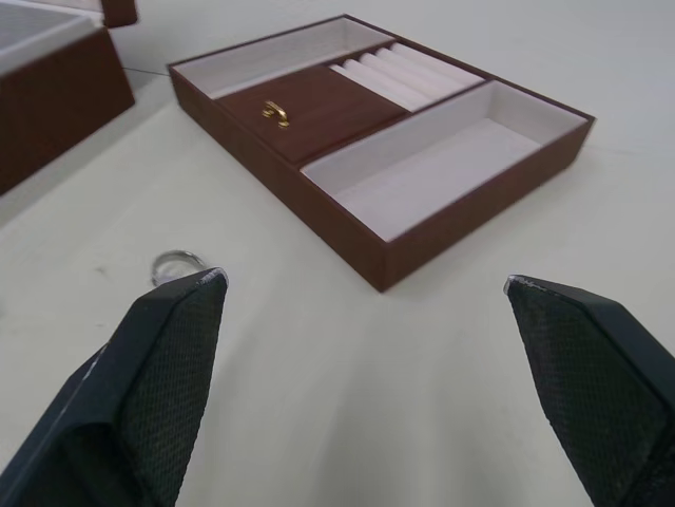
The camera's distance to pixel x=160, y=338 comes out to 66 mm.
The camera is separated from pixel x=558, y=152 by 215 mm.
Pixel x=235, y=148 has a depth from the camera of 239 mm.
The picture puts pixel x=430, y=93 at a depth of 257 mm.
